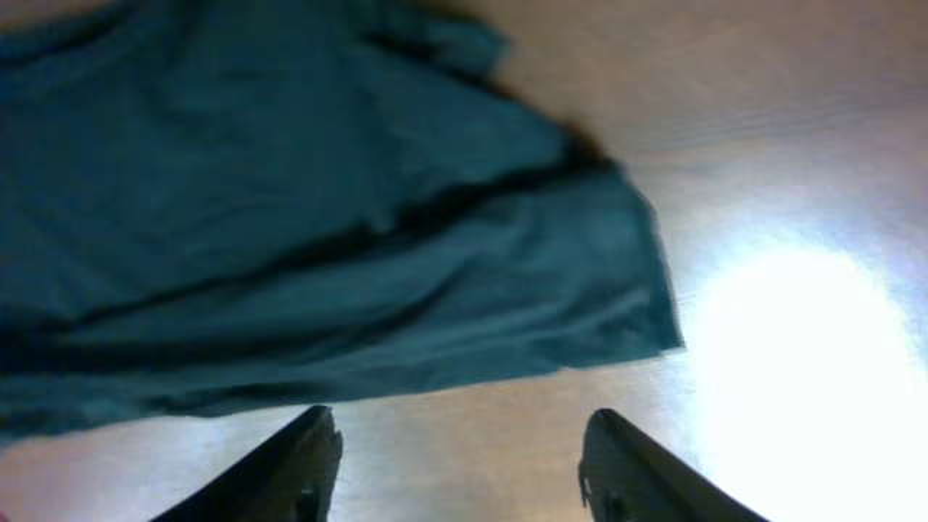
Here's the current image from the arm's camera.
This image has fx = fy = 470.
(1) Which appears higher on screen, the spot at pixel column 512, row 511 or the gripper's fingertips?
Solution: the gripper's fingertips
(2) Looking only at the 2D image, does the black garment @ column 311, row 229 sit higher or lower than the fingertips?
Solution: higher
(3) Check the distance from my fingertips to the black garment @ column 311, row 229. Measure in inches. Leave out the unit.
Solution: 10
